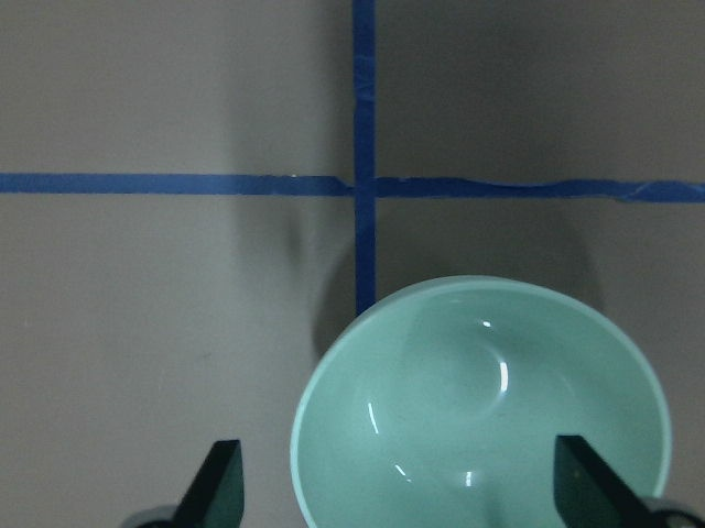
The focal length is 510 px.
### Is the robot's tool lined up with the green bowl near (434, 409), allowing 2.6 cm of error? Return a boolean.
False

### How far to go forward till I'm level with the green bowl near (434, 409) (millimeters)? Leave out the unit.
94

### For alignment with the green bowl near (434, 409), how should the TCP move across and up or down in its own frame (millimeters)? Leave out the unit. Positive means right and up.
[27, -26]

